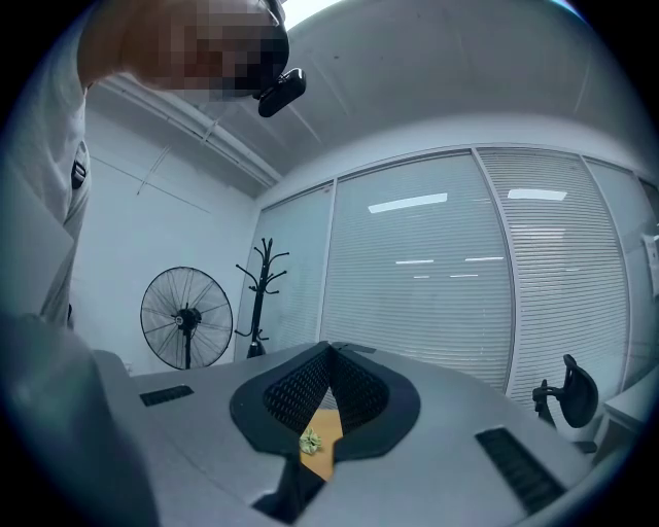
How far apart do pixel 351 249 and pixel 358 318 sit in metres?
0.421

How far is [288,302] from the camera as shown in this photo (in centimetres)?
112.5

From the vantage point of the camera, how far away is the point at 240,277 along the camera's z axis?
155.0 cm

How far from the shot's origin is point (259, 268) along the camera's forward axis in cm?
142.2

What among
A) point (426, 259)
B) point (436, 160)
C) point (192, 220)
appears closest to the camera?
point (426, 259)

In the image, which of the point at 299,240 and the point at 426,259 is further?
the point at 299,240

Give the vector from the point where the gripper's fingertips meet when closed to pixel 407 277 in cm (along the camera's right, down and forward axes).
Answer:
(39.6, 1.3, 64.8)

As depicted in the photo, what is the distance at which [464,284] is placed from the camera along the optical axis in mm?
595

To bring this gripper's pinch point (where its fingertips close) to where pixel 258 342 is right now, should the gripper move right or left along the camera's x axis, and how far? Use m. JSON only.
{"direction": "left", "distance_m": 0.492}

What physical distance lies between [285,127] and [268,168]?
754mm

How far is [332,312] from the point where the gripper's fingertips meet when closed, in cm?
85.3

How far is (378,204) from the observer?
953 millimetres

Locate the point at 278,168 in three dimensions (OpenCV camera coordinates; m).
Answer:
(-0.698, -1.261, 1.776)

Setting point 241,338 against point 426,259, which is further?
point 241,338

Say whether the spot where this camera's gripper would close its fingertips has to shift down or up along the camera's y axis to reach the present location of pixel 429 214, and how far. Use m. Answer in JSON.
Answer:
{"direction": "up", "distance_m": 0.334}

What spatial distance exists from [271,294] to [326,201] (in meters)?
0.902

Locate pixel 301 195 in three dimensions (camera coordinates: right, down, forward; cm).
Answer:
(-29.3, -66.3, 138.6)

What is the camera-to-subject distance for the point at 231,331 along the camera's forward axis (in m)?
0.962

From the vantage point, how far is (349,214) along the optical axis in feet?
3.444

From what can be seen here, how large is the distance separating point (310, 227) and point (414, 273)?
82.8 centimetres

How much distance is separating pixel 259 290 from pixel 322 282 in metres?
0.431

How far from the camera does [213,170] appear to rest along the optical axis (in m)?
1.399

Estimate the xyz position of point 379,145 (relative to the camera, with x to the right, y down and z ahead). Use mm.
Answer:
(386, -971, 1052)

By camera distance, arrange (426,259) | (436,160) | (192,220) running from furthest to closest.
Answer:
(192,220)
(436,160)
(426,259)

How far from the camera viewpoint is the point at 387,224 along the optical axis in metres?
0.885

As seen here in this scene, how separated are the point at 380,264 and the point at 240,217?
1680 millimetres

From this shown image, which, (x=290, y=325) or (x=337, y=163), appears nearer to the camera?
(x=290, y=325)
